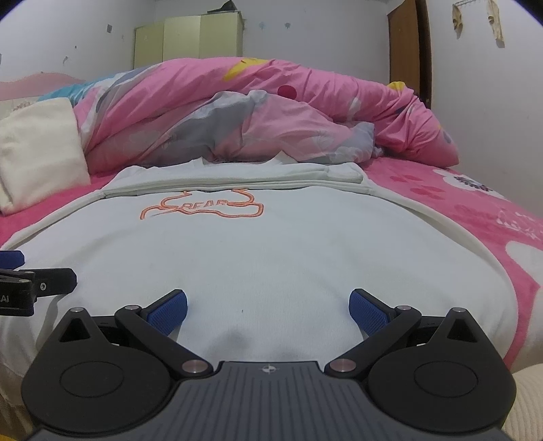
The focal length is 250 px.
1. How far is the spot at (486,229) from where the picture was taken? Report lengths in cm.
23.5 centimeters
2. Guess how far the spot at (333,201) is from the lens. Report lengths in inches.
11.0 inches
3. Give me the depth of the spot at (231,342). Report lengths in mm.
122 millimeters
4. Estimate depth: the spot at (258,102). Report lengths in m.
0.510 meters
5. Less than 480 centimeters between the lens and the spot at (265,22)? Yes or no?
yes
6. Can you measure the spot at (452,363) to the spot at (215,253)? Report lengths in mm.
163 millimeters
